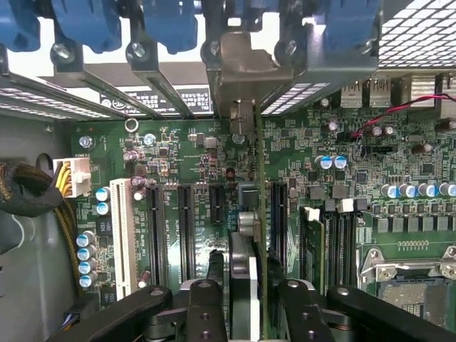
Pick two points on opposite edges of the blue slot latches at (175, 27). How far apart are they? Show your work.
Real span ≈ 1.2 cm
Opposite edges: (145, 27), (197, 27)
Span in the image = 197 - 145 = 52 px
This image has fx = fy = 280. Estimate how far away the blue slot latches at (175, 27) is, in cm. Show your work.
Depth = focal length · real span / span in the image = 280 · 1.2 / 52 = 6.5 cm
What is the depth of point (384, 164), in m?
0.188
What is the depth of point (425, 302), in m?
0.196
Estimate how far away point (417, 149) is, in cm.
18.2
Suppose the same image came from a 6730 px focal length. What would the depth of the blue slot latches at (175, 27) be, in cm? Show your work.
Depth = focal length · real span / span in the image = 6730 · 1.2 / 52 = 155.3 cm
